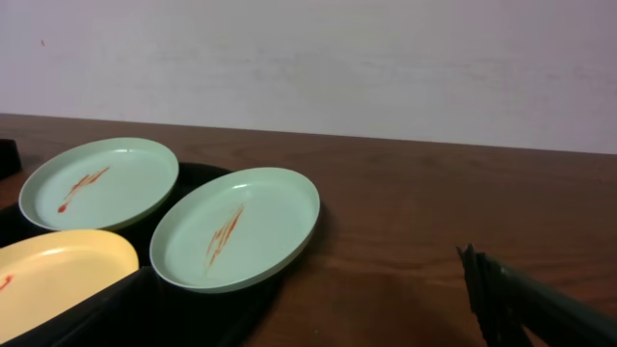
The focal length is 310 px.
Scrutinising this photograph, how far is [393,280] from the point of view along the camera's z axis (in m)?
0.31

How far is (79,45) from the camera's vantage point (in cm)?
62.6

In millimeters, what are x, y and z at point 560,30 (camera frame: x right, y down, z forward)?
(388, -216, 471)

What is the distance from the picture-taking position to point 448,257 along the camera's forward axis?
335 millimetres

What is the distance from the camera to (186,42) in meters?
0.58

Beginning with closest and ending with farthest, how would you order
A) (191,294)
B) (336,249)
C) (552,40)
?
1. (191,294)
2. (336,249)
3. (552,40)

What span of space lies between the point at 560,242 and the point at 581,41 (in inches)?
13.04

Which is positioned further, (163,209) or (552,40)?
(552,40)

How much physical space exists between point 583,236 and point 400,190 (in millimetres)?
213

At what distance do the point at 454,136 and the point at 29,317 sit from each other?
0.63 m

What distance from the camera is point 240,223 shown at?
0.35 meters

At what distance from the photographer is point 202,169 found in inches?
18.09

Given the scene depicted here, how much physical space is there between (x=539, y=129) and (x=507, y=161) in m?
0.09

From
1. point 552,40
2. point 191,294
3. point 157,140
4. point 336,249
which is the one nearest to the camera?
point 191,294

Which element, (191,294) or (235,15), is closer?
(191,294)

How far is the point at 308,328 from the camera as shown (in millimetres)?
266

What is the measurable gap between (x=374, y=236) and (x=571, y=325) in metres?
0.31

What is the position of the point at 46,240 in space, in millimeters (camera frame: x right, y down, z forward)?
(-273, 72, 326)

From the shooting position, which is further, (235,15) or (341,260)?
(235,15)

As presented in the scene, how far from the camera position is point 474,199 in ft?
1.40

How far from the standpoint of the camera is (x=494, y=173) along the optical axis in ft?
1.59

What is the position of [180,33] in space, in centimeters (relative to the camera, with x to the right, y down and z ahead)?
(-23.0, -25.7, 57.4)

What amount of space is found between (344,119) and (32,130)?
2.143 ft
